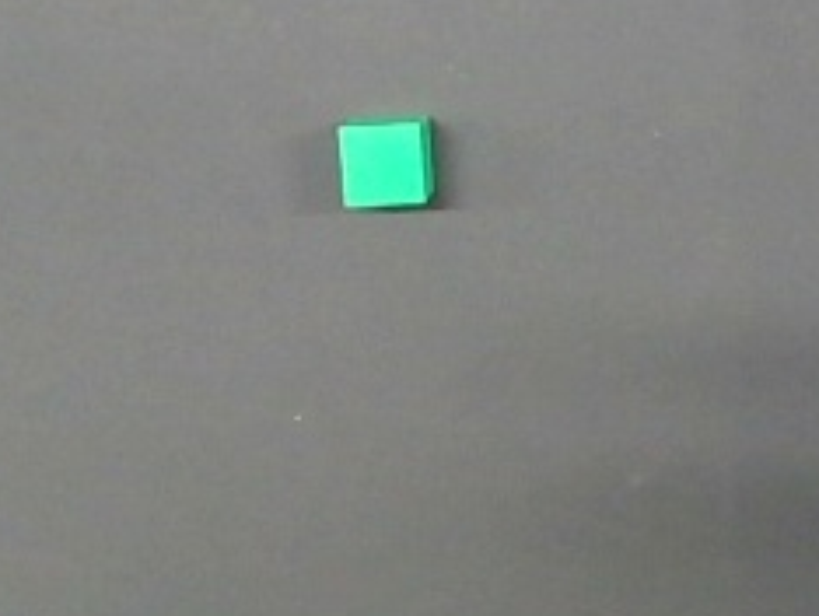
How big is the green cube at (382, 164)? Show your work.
True size ≈ 4.2 cm
Edges: (337, 164), (435, 164)
Size in the image = 435 - 337 = 98 px
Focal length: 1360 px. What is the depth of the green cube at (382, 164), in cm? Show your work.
Distance = focal length · true size / size in the image = 1360 · 4.2 / 98 = 58.3 cm
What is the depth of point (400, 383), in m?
0.630
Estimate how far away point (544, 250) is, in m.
0.617
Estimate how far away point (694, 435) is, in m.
0.628
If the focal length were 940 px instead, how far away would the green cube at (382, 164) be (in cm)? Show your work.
Distance = focal length · true size / size in the image = 940 · 4.2 / 98 = 40.3 cm
